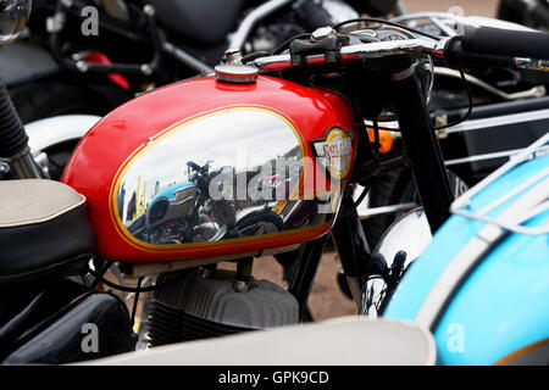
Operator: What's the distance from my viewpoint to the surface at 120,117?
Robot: Around 1.79 m.
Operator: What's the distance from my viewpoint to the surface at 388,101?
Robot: Around 1.96 m.
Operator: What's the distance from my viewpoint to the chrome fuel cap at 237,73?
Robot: Around 1.81 m.
